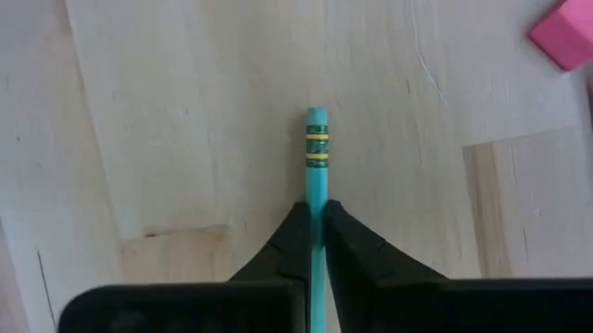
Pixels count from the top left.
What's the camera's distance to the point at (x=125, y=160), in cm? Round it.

Roughly 9 cm

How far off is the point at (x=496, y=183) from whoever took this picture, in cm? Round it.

Roughly 8 cm

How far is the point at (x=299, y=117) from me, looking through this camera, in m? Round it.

Roughly 0.08 m

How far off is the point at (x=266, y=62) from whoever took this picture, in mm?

Roughly 80 mm

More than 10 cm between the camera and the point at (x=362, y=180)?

No

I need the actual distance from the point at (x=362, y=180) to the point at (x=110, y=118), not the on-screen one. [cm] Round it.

Roughly 7 cm

